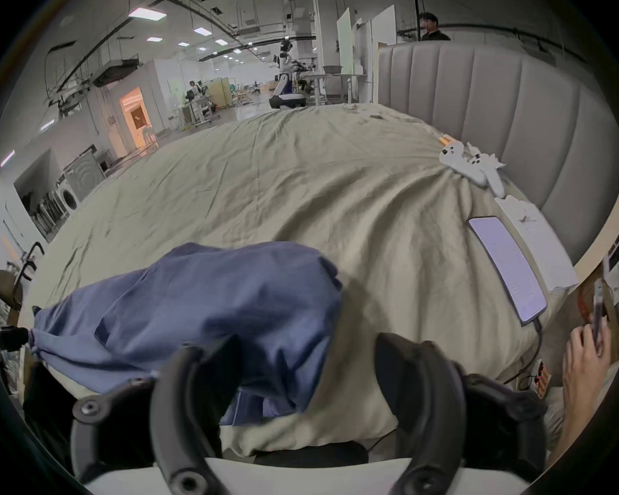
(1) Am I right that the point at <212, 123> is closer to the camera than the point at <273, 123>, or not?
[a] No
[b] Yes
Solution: a
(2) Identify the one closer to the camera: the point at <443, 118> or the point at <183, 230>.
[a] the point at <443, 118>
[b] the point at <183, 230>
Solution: b
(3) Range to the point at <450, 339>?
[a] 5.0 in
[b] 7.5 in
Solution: a
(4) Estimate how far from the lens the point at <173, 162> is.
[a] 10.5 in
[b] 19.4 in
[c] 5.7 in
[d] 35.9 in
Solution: b
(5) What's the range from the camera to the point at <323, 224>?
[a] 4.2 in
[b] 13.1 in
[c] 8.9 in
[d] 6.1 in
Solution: c
